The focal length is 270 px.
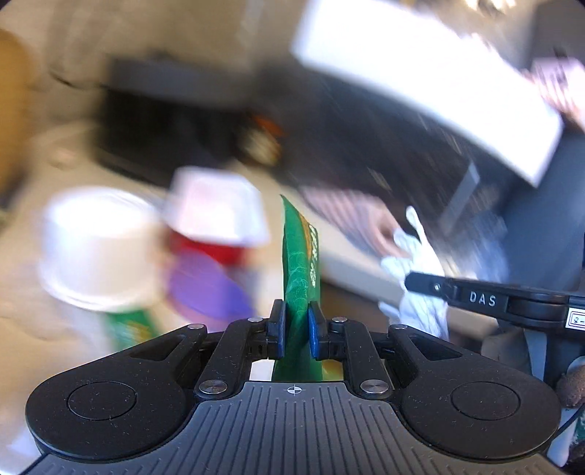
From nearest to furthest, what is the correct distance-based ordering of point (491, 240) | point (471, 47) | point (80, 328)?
point (80, 328) < point (471, 47) < point (491, 240)

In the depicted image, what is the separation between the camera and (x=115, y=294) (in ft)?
0.700

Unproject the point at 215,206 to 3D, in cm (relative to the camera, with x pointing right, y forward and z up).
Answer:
(-13.4, 45.6, 5.9)

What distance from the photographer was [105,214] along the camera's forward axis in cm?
19.2

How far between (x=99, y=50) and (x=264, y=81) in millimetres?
473

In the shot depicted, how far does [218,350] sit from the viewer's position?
0.248 ft

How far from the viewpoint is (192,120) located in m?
0.400

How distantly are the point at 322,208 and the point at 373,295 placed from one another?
0.199 m

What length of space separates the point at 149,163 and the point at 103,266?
29.5 cm

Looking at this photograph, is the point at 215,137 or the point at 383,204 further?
the point at 383,204

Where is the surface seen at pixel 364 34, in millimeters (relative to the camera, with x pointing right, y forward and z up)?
(129, 379, 377)

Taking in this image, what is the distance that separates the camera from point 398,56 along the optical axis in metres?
0.385

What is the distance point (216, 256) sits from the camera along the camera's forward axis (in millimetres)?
323

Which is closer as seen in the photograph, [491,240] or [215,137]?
[215,137]

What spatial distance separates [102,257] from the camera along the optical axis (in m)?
0.195

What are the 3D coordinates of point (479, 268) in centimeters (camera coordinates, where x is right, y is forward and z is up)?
(44.9, 54.2, -6.5)

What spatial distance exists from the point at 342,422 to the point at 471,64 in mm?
579

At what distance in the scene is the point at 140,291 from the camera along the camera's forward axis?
261 mm

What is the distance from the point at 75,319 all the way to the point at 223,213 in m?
0.298

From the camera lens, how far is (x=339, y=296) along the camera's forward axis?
50.7 cm

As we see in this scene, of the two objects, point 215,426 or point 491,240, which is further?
point 491,240

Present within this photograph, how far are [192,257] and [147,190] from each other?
0.238 metres

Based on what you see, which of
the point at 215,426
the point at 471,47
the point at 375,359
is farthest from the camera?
the point at 471,47
